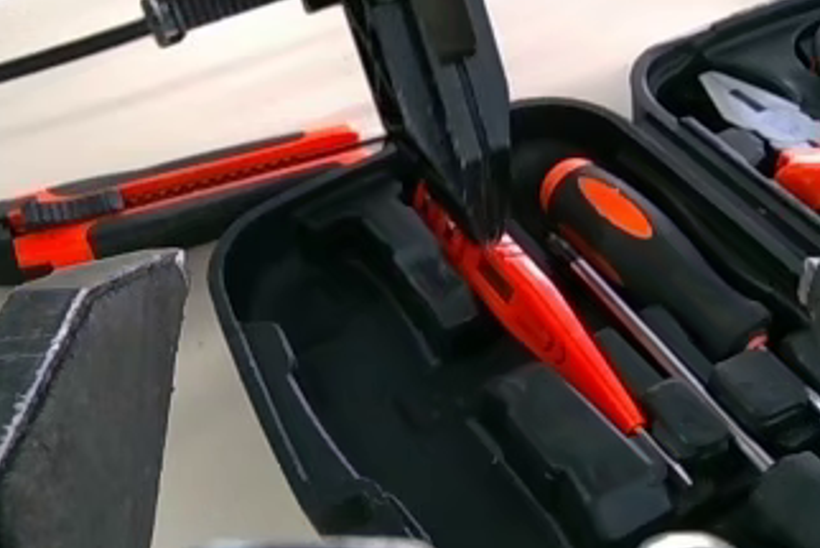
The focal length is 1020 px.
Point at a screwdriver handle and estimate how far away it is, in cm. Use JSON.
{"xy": [615, 228], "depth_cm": 27.2}
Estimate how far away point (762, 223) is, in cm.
26.9
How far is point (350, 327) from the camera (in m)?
0.274
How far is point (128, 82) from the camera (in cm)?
38.4
